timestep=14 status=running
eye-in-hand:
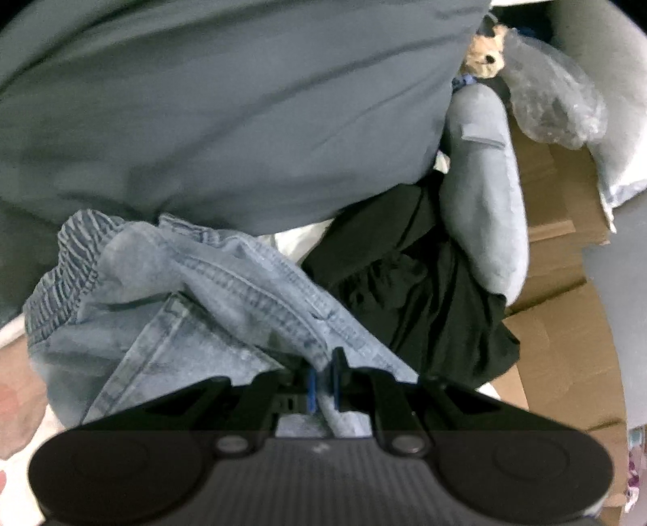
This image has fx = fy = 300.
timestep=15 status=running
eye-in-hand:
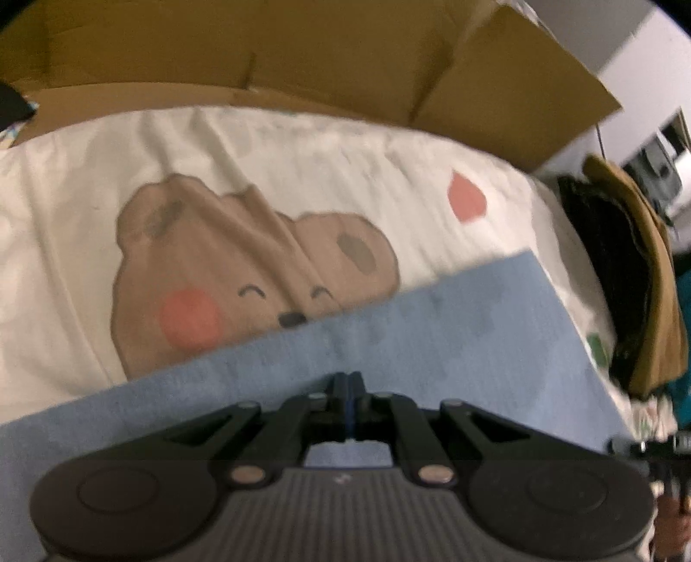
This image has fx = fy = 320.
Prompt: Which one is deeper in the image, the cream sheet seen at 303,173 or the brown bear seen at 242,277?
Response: the cream sheet

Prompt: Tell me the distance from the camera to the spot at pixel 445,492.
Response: approximately 52 mm

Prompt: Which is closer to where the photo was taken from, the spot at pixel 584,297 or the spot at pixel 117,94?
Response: the spot at pixel 117,94

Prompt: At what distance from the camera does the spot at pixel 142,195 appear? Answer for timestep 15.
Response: approximately 160 mm

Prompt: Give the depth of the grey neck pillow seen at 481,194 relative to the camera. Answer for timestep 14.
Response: approximately 246 mm

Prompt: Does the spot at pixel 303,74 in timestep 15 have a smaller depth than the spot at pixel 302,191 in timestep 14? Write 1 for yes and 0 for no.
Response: 0

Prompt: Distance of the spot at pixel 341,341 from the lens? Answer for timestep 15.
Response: approximately 152 mm

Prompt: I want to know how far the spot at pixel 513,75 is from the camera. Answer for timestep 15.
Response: approximately 242 mm

